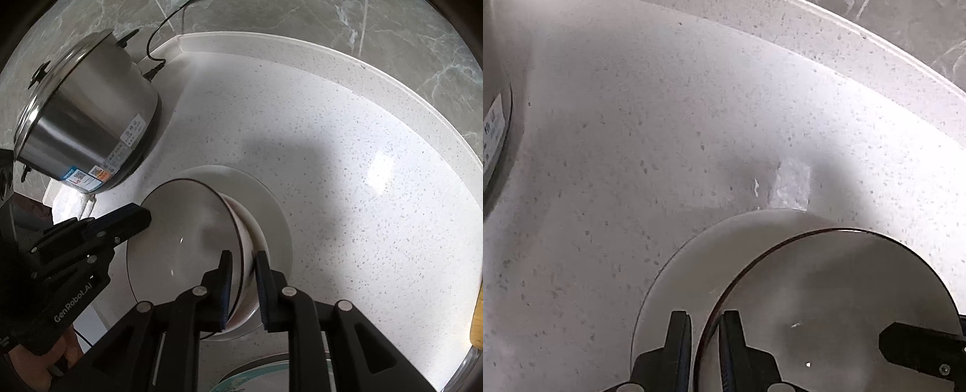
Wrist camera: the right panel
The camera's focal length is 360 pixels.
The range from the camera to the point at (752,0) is 13 inches.
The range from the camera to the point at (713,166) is 10 inches.
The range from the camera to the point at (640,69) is 11 inches.
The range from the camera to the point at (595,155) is 9 inches.
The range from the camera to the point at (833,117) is 13 inches.
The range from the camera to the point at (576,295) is 7 inches.
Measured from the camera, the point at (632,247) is 8 inches away.
